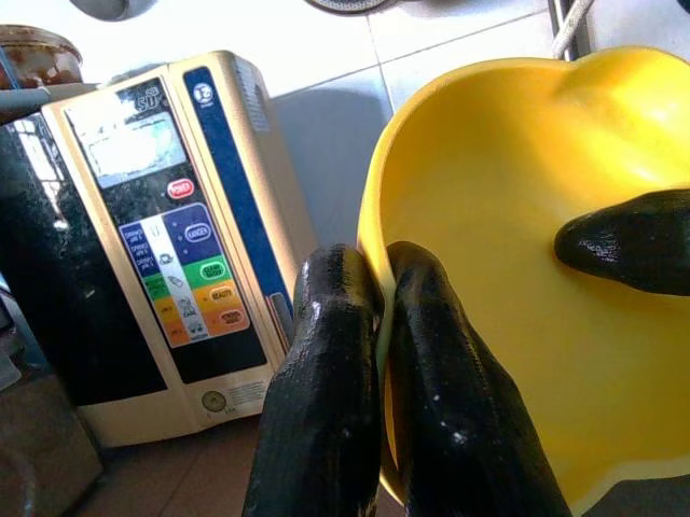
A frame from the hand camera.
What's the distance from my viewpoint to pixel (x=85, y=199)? 311 millimetres.
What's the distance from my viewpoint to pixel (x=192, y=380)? 339 millimetres.
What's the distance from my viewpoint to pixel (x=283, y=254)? 315 millimetres.
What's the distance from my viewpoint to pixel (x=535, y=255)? 152 millimetres.
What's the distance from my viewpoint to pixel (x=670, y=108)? 146 millimetres.
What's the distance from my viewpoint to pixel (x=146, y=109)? 295 millimetres.
